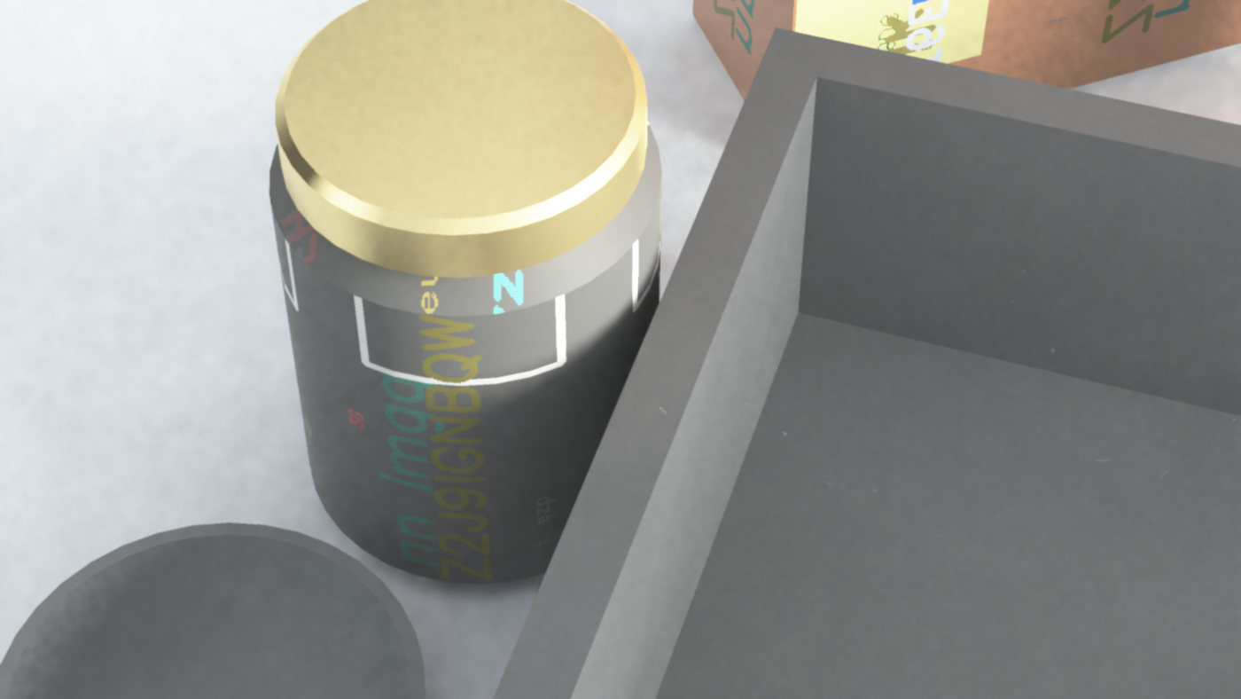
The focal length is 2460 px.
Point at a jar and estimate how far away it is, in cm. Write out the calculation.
Pixel: (463, 270)
Endpoints: (284, 291), (659, 291)
Span in pixels = 659 − 284 = 375 px
True span ≈ 7.2 cm
Distance = focal length × true span ÷ span in pixels = 2460 × 7.2 ÷ 375 = 47.2 cm
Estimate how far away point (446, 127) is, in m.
0.450
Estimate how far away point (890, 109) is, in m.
0.508
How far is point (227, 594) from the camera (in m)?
0.494
